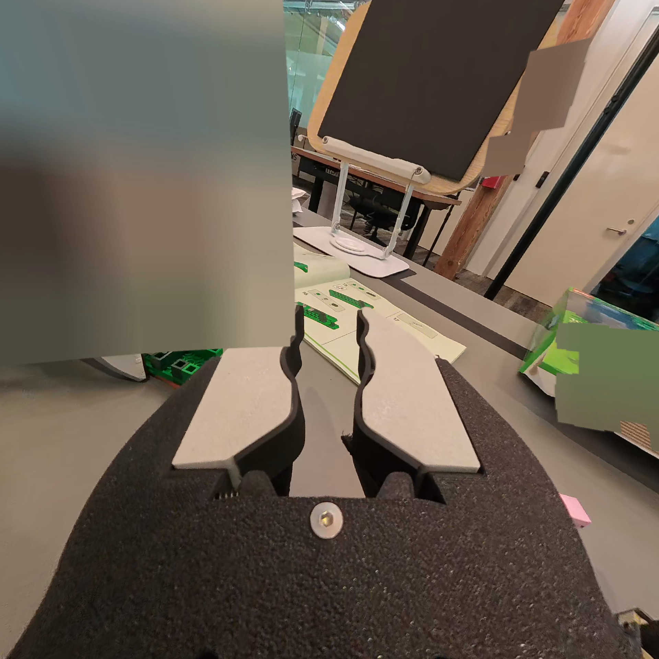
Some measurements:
The distance between the lens and the spot at (2,464) is 13 cm.
From the spot at (627,220) to the spot at (438,226) it is 178 cm.
The z-distance from the camera to the spot at (438,226) is 368 cm.
The distance from the camera to the spot at (556,153) comes out to 276 cm.
The depth of the spot at (183,411) is 7 cm.
The scene depth at the spot at (205,399) is 8 cm.
Weighing the spot at (627,220) against the spot at (344,221) for camera distance, the nearer is the spot at (627,220).
